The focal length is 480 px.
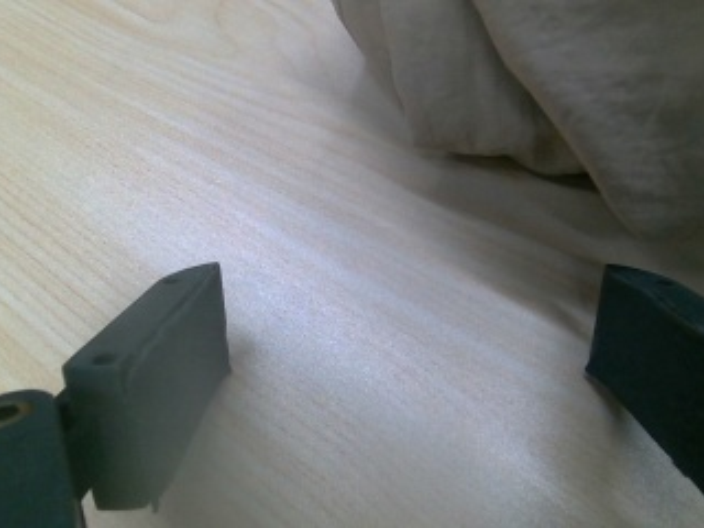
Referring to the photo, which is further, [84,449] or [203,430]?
[203,430]

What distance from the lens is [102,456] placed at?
6.2 centimetres

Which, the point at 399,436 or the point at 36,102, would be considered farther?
the point at 36,102

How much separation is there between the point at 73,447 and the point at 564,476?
85 mm

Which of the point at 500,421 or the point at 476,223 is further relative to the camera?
the point at 476,223

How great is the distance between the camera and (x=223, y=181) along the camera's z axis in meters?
0.129

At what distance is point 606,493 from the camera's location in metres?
0.091

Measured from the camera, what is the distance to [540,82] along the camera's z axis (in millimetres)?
79

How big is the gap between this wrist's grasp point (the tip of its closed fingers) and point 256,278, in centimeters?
3.6

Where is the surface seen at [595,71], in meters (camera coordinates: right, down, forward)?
(0.038, -0.030, 0.073)

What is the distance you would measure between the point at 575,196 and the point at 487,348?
0.050 meters

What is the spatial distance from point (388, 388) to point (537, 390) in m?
0.032

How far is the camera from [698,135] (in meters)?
0.069

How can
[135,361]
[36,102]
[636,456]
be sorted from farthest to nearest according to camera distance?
[36,102]
[636,456]
[135,361]

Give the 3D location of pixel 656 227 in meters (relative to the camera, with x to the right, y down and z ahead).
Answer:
(0.053, -0.006, 0.081)

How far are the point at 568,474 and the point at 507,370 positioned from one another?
2.3 cm

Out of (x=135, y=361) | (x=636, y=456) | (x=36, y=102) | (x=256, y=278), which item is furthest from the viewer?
(x=36, y=102)

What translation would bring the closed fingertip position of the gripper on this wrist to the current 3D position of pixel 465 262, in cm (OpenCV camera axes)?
(1.5, -0.7, 0.4)

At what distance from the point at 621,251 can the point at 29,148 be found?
0.162 m

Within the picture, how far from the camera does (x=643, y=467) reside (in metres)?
0.093

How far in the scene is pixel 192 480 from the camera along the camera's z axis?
3.74 inches

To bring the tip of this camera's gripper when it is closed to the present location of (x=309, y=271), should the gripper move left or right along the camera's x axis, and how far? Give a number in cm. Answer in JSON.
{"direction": "left", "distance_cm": 2.3}

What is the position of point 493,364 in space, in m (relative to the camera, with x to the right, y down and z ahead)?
(0.031, 0.022, 0.104)

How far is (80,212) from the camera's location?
126 mm

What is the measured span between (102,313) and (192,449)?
39 millimetres

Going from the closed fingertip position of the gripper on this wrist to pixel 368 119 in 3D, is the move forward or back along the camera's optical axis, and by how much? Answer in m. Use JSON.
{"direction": "forward", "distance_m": 0.027}

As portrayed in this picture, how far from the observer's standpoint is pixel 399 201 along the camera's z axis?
0.409ft
